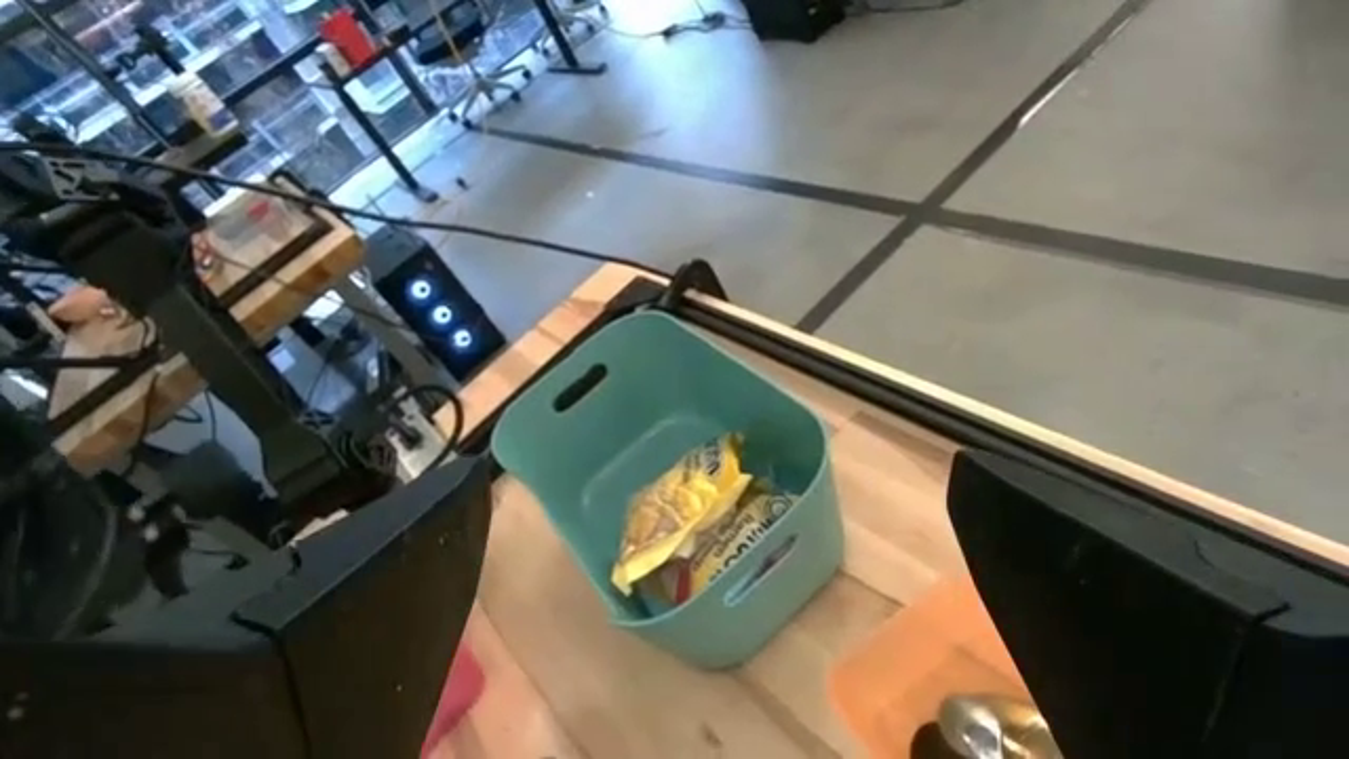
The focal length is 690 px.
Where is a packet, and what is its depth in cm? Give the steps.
Position in the image: (681, 504)
Edge pixels: (618, 557), (739, 458)
Apparent size = sqrt((739 - 618)^2 + (557 - 458)^2) = 156 px
Real size: about 11.5 cm
Depth = focal length * real size / apparent size = 690 * 11.5 / 156 = 50.9 cm
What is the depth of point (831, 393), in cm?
61.0
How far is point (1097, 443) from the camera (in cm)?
134.4
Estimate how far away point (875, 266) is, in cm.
200.0
